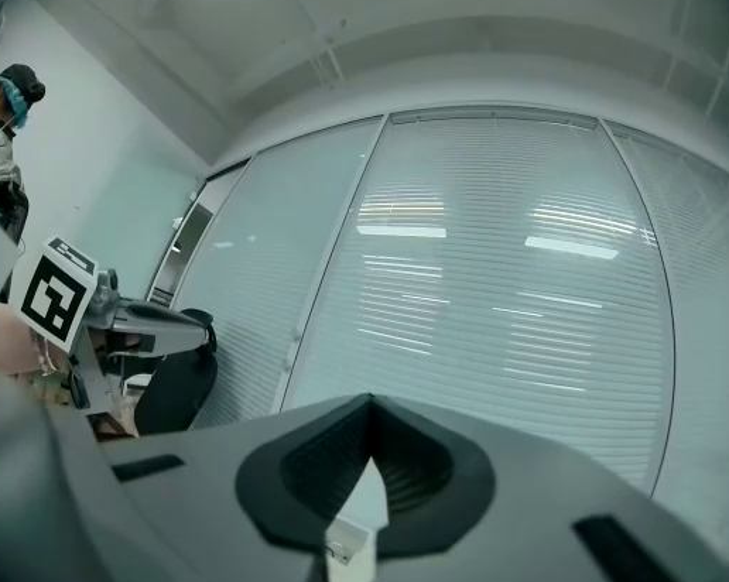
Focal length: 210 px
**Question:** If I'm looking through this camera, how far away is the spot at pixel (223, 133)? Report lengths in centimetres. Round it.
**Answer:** Approximately 204 centimetres.

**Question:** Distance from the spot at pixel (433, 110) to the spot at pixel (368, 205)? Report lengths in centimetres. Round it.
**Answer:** Around 74 centimetres.

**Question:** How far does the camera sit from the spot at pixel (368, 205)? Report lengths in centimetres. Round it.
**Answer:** The spot at pixel (368, 205) sits about 77 centimetres away.

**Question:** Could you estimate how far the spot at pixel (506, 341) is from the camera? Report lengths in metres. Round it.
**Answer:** Roughly 0.44 metres from the viewpoint.

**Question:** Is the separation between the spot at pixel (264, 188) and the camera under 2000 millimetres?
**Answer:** Yes

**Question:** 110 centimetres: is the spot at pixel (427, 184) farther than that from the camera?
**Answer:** No

